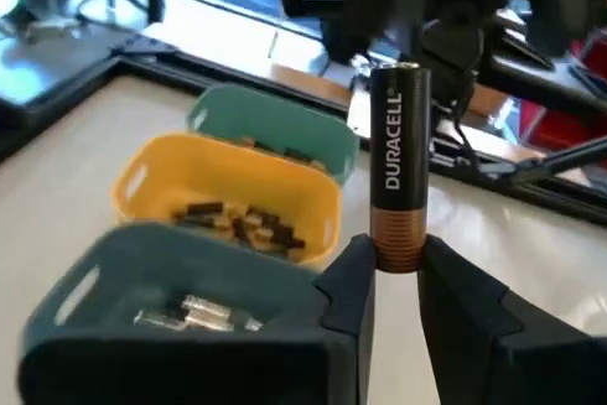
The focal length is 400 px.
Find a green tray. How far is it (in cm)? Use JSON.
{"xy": [307, 133], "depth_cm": 43.0}
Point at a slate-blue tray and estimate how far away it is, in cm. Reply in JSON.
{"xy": [96, 300], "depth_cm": 23.6}
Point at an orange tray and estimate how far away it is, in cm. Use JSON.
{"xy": [170, 170], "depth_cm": 33.3}
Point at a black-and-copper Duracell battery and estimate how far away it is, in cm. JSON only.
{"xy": [398, 146], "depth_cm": 9.0}
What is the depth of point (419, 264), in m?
0.09
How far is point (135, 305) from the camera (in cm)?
26.1
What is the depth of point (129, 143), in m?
0.39
